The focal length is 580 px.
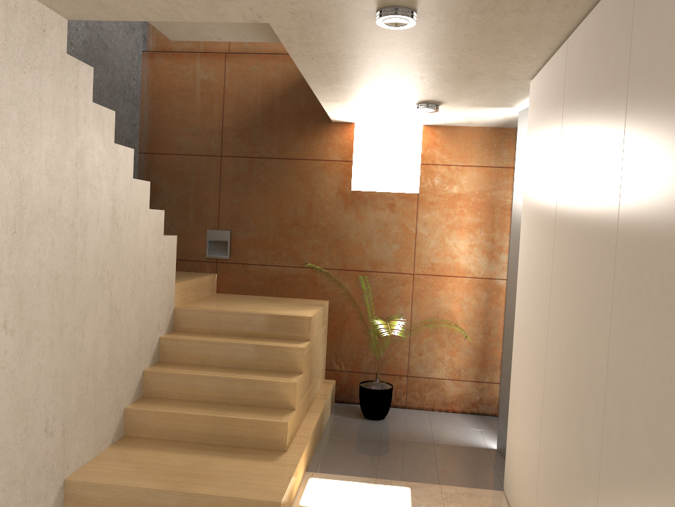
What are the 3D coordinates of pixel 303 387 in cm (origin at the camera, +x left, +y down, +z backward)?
(24, 94, -409)

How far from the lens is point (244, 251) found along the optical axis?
17.6 feet

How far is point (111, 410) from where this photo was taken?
139 inches

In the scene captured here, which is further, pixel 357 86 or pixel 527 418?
pixel 357 86

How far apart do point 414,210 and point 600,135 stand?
9.95 ft

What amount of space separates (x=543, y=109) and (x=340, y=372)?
3059 mm

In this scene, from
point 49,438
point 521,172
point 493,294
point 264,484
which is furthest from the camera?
point 493,294

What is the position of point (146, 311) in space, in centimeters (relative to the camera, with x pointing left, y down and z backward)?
(128, 39, -393)

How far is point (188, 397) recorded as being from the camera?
3.90 meters

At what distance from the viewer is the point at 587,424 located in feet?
6.94

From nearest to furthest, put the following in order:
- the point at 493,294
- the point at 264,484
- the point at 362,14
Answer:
the point at 362,14
the point at 264,484
the point at 493,294

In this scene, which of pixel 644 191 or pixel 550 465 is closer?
pixel 644 191

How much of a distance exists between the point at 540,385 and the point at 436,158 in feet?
8.97

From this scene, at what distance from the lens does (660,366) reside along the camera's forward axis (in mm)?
1561

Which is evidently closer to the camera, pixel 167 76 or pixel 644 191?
pixel 644 191

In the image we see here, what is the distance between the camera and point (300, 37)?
292cm

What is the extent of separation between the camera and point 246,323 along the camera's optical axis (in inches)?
171

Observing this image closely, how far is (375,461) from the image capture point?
4027 millimetres

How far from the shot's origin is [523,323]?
3.28 m

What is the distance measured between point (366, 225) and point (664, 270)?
3712mm

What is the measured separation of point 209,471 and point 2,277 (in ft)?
4.97

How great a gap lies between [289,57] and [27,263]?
331cm

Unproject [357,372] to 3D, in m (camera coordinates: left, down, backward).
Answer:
(-0.18, 1.08, -5.28)
